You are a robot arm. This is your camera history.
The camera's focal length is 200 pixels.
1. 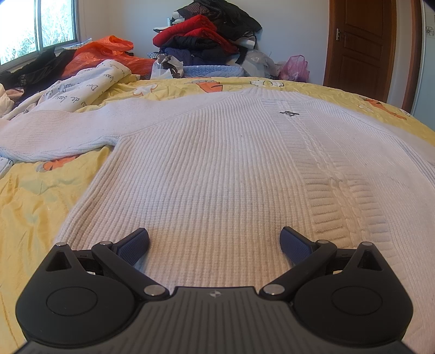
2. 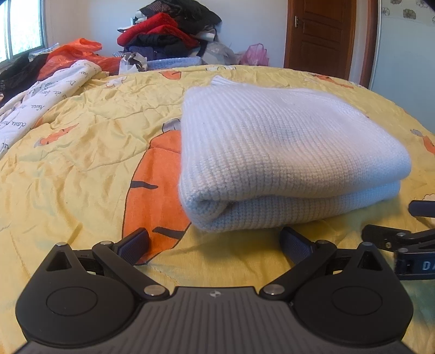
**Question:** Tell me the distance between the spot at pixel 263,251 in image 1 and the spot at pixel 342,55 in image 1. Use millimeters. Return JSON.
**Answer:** {"estimate_mm": 2368}

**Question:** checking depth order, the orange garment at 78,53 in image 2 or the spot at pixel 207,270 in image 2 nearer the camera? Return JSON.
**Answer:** {"estimate": "spot at pixel 207,270 in image 2"}

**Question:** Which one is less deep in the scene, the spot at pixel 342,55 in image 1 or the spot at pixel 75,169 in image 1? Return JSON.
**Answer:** {"estimate": "spot at pixel 75,169 in image 1"}

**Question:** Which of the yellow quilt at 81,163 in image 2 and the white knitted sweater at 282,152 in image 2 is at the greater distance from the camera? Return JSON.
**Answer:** {"estimate": "yellow quilt"}

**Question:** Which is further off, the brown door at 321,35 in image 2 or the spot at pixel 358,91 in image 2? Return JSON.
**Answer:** {"estimate": "brown door at 321,35 in image 2"}

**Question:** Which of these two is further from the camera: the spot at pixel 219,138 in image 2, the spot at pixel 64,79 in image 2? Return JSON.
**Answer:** {"estimate": "spot at pixel 64,79 in image 2"}

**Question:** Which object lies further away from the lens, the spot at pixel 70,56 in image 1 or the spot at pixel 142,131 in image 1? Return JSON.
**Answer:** {"estimate": "spot at pixel 70,56 in image 1"}

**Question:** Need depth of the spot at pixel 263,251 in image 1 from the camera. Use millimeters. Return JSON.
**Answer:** {"estimate_mm": 129}

